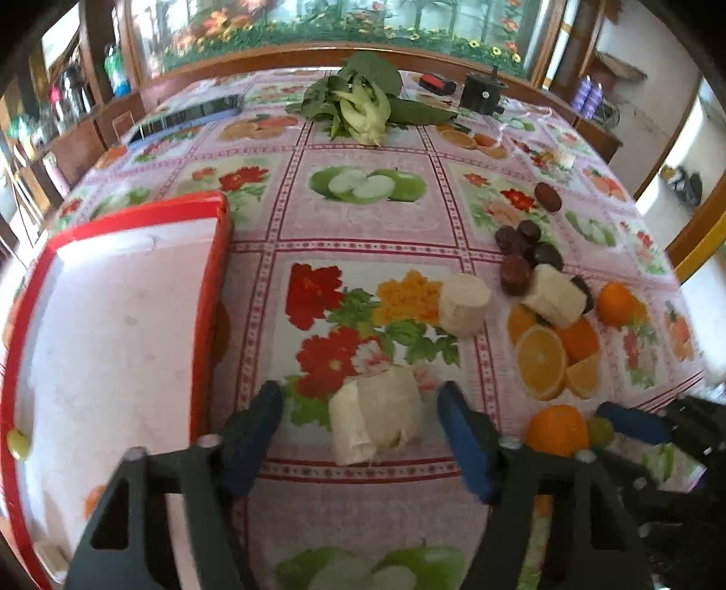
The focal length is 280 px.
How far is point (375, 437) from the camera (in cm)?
9.4
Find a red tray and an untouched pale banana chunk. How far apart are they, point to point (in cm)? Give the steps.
Red tray: at (213, 272), depth: about 11.5 cm
Untouched pale banana chunk: at (374, 422), depth: about 9.7 cm
Offset in the image plane: about 9.4 cm
Depth offset = 11.5 - 9.7 = 1.8 cm
Total distance = sqrt(offset in the image plane^2 + depth offset^2) = sqrt(9.4^2 + 1.8^2) = 9.6 cm
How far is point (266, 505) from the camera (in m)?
0.095
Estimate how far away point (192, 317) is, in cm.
13.1
